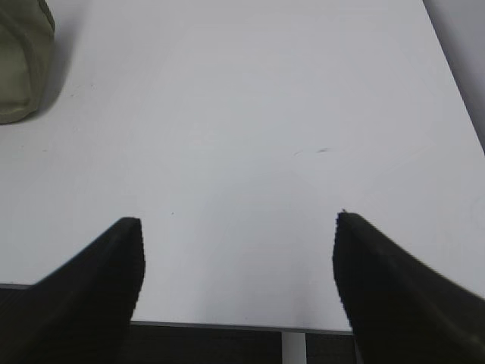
Checking alignment with the bag @ column 27, row 26: does the arm go left or right?
1: right 2: left
2

Up or down from the gripper's aim in the wrist cam: how far to the bag @ column 27, row 26?
1: 4.8 centimeters up 2: 4.8 centimeters down
1

Measured only along the gripper's pointing direction, how far away from the fingertips is the bag @ column 27, row 26?
1: 30.3 centimeters 2: 47.6 centimeters
1

